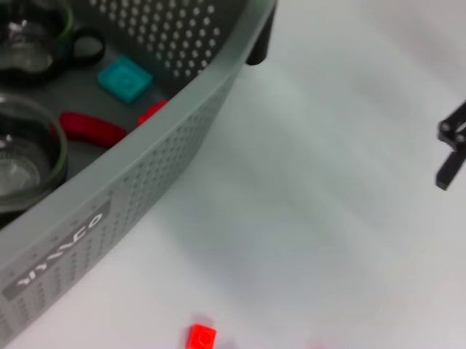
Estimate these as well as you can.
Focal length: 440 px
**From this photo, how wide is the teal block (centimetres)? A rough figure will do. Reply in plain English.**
In reality, the teal block is 3 centimeters wide.

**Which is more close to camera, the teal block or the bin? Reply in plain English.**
Between the teal block and the bin, the one that comes first in depth is the bin.

